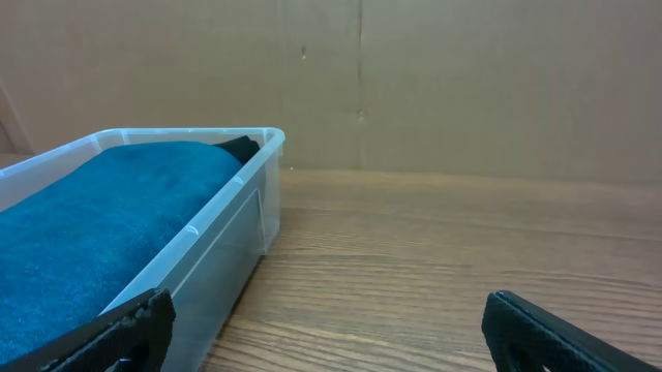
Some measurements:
Quick one: depth of the spot at pixel (316,99)?
[a] 62.0 cm [b] 161.5 cm [c] 100.1 cm [d] 38.4 cm
Answer: [a]
how far is the spot at pixel (316,99) from the spot at pixel (210,181) in real life
[a] 10.4 cm [b] 34.4 cm [c] 18.9 cm [d] 5.7 cm
Answer: [b]
Distance of the spot at pixel (210,181) from the lens?
[a] 15.9 cm [b] 32.7 cm
Answer: [b]
Guess how far the spot at pixel (447,192) is from the lens.
[a] 108.4 cm [b] 54.7 cm
Answer: [b]
distance camera the spot at pixel (143,231)
[a] 259.7 cm [b] 54.6 cm [c] 25.0 cm [d] 119.0 cm
Answer: [c]
Which is more close to camera, the spot at pixel (49,40) or the spot at pixel (31,181)?
[a] the spot at pixel (49,40) [b] the spot at pixel (31,181)
Answer: [b]
